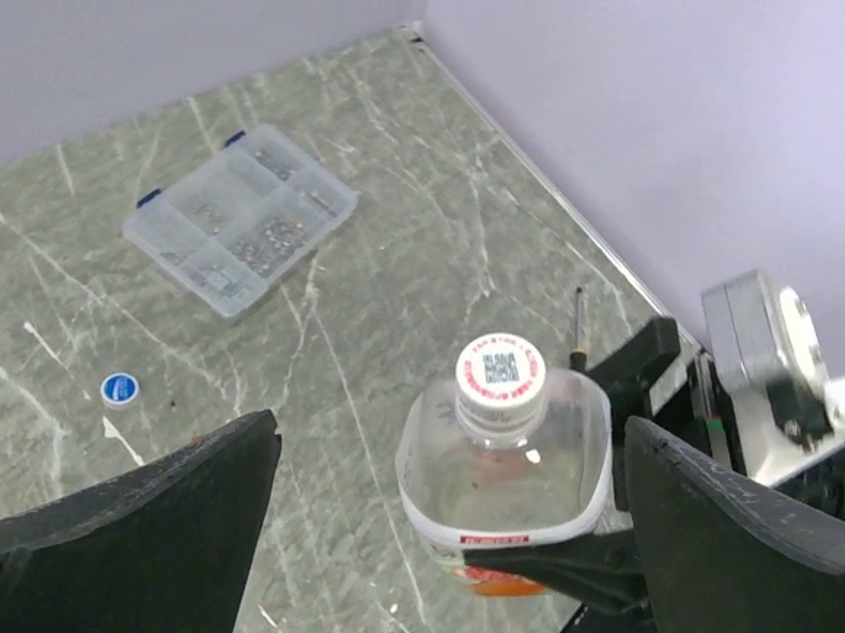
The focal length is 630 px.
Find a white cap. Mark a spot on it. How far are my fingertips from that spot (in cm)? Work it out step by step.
Where the fingertips would meet: at (449, 428), depth ~ 14.9 cm
White cap: at (501, 365), depth ~ 20.5 cm
Forward = object depth - fingertip depth = 20.5 - 14.9 = 5.6 cm
Right of the fingertips ~ 1.4 cm
Down from the fingertips ~ -1.4 cm
Distance = sqrt(forward**2 + right**2 + down**2) = sqrt(5.6**2 + 1.4**2 + (-1.4)**2) = 5.9 cm
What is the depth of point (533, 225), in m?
0.834
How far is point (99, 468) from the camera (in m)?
0.533
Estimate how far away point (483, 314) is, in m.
0.746
